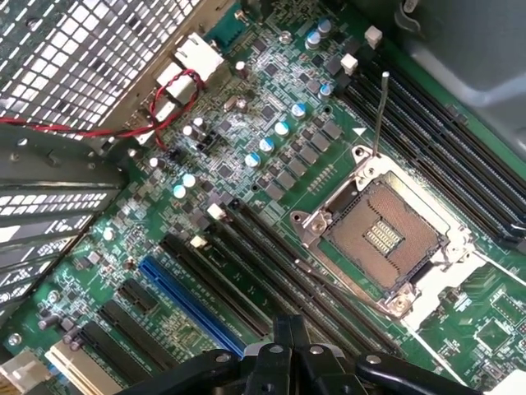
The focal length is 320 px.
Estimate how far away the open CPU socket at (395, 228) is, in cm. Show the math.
Real span: about 6.4 cm
Endpoints: (359, 267), (430, 192)
Apparent span = sqrt((430 - 359)^2 + (267 - 192)^2) = 103 px
Depth = focal length * real span / apparent span = 320 * 6.4 / 103 = 19.9 cm
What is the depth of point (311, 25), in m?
0.202
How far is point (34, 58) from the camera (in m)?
0.116
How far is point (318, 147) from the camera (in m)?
0.198
